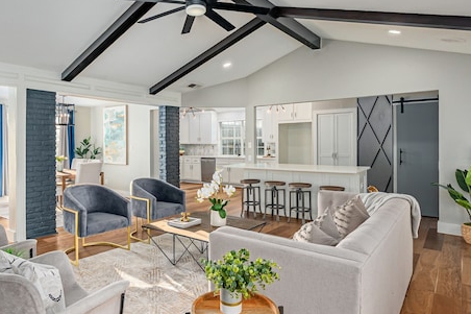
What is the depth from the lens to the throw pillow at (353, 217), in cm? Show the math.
Edge pixels: (336, 226), (366, 208)
Real span across the line of sight ≈ 25.9 cm
Span in pixels = √((366 − 336)² + (226 − 208)²) = 35 px
Focal length ≈ 340 px
Distance from the camera = focal length × real span ÷ span in pixels = 340 × 25.9 ÷ 35 = 251.6 cm
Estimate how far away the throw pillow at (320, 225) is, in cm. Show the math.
Edge pixels: (292, 239), (332, 213)
Real span across the line of sight ≈ 30.5 cm
Span in pixels = √((332 − 292)² + (239 − 213)²) = 48 px
Distance from the camera = focal length × real span ÷ span in pixels = 340 × 30.5 ÷ 48 = 216.0 cm
